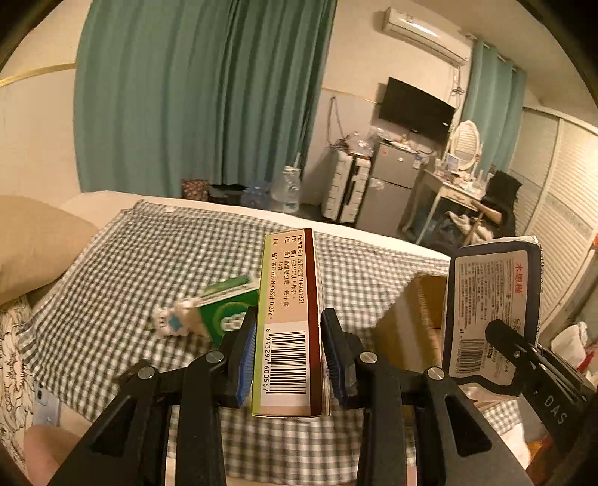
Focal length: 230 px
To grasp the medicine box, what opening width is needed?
Around 2.9 centimeters, I'd say.
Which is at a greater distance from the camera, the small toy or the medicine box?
The small toy lies farther out.
